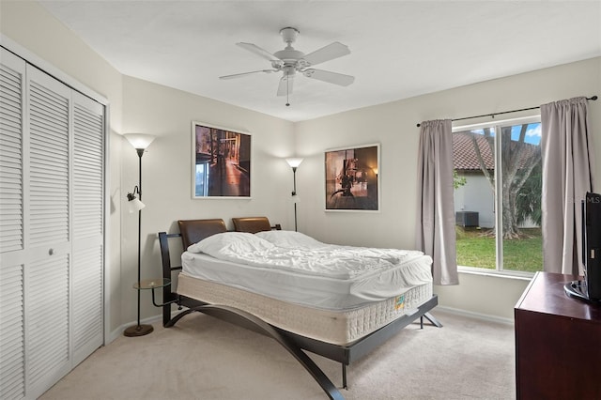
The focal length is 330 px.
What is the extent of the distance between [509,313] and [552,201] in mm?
1285

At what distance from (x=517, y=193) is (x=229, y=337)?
3563mm

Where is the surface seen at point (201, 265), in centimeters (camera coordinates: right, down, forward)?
(-104, 68, 341)

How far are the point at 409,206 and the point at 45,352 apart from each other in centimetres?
397

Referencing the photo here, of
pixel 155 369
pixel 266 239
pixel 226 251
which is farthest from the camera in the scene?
pixel 266 239

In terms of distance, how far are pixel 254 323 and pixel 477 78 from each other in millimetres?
3504

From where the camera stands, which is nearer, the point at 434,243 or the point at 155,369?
the point at 155,369

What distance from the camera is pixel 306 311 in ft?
8.04

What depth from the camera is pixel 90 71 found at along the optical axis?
2959 mm

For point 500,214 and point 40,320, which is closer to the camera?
point 40,320

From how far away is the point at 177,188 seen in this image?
4031 millimetres

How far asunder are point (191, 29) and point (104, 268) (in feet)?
7.72

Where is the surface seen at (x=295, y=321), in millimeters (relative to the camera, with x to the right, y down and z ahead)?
(-40, 935, 2512)

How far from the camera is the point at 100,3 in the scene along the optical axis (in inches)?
90.3

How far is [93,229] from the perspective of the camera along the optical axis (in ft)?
9.91

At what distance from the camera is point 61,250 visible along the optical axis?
2.55 m

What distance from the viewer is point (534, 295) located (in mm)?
1829

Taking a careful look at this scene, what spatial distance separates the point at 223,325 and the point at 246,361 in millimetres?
960

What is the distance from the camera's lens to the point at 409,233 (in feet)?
14.2

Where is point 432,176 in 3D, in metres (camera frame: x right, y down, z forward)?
(1.62, -0.29, 4.02)

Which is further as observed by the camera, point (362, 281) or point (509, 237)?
point (509, 237)

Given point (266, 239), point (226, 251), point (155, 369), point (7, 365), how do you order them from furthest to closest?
point (266, 239)
point (226, 251)
point (155, 369)
point (7, 365)

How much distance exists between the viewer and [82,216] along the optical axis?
284 cm
